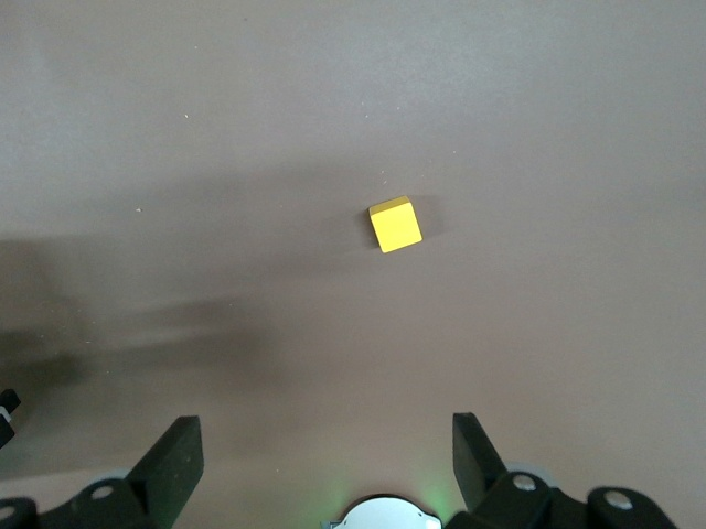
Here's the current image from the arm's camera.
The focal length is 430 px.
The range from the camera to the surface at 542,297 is 22.8 inches.
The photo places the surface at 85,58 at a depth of 18.9 inches.
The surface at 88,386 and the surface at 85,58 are 17.6 inches apart.
